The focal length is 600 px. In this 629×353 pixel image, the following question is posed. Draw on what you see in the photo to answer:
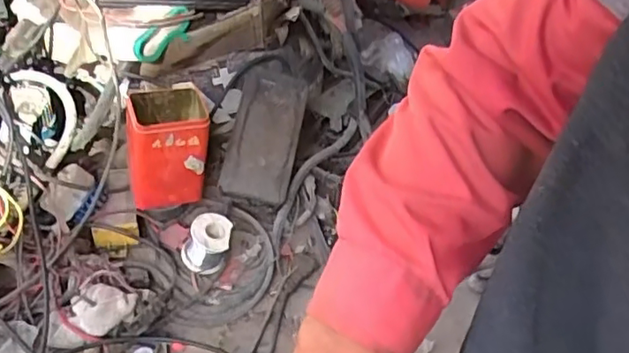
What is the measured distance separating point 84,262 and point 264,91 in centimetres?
32.1

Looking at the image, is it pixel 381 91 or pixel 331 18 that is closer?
pixel 331 18

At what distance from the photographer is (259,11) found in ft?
2.553

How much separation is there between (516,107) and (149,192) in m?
0.521

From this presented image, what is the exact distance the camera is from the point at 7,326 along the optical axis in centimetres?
62.4

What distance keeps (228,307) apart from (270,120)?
0.857 feet

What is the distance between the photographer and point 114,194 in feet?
2.544

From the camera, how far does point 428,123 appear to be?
40.4cm

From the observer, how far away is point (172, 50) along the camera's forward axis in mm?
771

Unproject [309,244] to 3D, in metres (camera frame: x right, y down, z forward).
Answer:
(-0.007, 0.091, 0.810)

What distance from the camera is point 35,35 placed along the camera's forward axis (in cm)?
72.1

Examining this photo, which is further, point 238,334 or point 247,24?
point 247,24

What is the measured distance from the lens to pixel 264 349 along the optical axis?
0.678 metres

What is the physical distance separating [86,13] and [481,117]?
0.524 m

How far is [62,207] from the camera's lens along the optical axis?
731mm

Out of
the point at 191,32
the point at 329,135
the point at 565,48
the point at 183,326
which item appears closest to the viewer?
the point at 565,48

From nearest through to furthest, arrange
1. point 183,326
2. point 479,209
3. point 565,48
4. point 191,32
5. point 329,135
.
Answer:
point 565,48
point 479,209
point 183,326
point 191,32
point 329,135

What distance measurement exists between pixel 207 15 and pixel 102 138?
0.249 meters

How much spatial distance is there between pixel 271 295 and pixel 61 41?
1.384ft

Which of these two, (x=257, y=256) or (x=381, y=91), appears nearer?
(x=257, y=256)

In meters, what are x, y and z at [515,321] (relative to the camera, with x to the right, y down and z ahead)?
(0.109, 0.079, 0.328)

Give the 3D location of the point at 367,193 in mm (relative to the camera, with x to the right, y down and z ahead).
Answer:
(34, 11, 383)

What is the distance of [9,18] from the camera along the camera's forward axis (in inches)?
29.49
